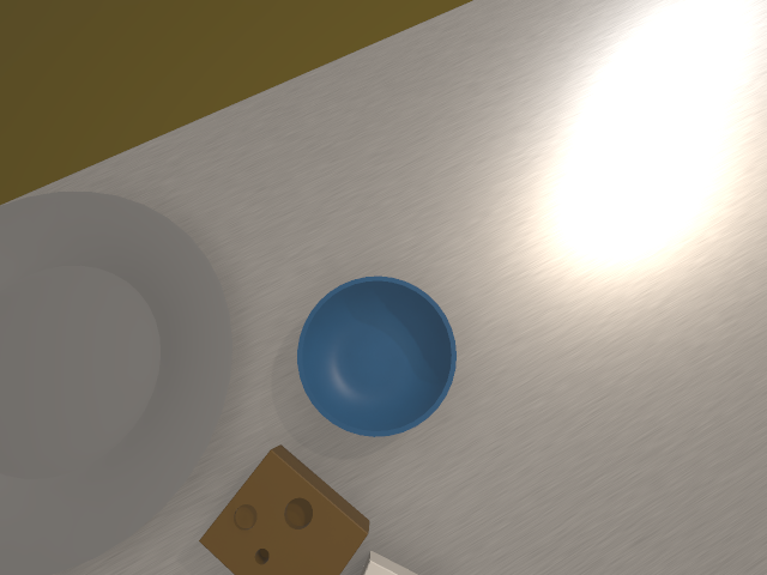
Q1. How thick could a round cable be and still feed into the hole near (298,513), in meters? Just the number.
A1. 0.015

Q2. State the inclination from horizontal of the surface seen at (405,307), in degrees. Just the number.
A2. 45

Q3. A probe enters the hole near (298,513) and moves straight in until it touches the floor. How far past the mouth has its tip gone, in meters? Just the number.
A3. 0.006

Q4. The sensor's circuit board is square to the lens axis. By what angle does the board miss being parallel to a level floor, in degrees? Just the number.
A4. 14

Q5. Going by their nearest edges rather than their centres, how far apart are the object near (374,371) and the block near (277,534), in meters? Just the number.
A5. 0.031

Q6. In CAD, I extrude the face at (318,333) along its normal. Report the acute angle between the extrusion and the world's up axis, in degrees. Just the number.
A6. 53

